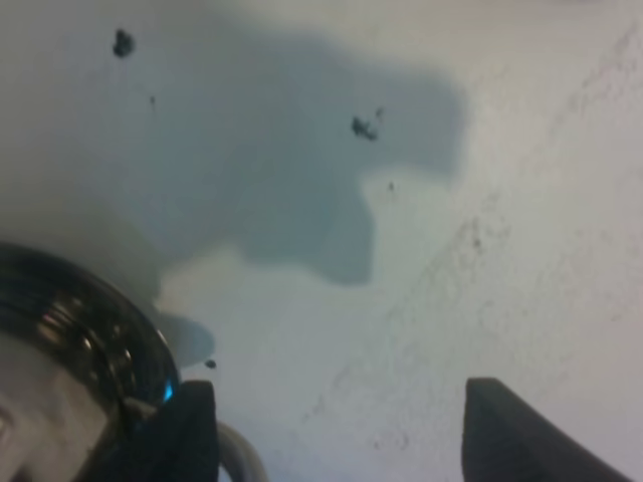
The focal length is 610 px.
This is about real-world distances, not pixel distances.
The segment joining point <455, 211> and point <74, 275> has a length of 3.9in.
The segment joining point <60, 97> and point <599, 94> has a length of 5.0in.
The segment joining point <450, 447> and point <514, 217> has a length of 3.2in.
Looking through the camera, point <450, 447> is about 7.7in away.
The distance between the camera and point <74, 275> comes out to 6.3in.
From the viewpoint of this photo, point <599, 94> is 5.9in away.
